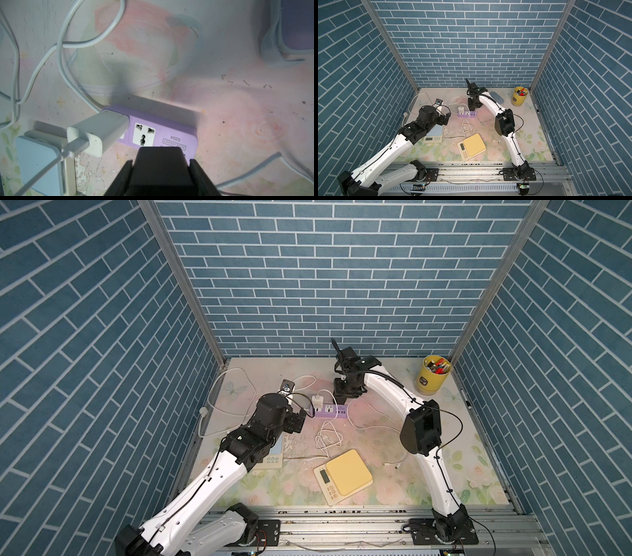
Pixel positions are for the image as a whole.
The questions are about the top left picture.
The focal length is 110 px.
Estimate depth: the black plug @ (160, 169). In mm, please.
~81 millimetres
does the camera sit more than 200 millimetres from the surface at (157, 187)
no
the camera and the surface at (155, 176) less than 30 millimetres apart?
no
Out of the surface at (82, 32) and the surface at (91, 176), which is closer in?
the surface at (82, 32)
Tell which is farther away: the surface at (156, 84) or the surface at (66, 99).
the surface at (66, 99)
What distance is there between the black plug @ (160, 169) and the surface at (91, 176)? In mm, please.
~260 millimetres
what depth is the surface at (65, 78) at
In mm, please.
~227 millimetres
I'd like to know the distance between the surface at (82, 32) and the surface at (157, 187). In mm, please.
~263 millimetres
